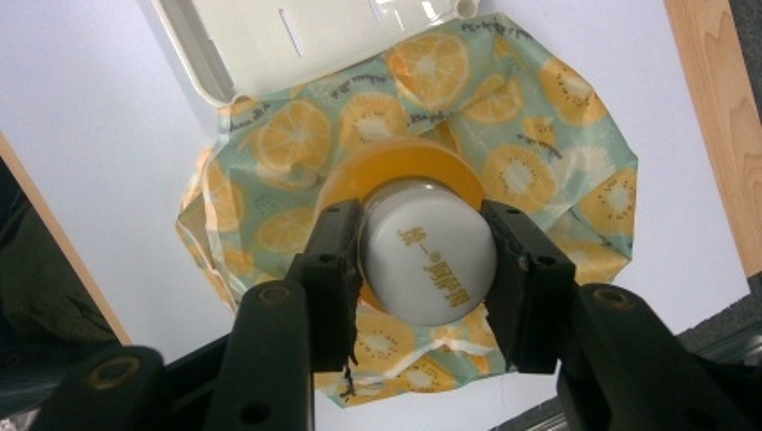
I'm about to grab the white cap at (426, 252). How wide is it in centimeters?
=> 3.1
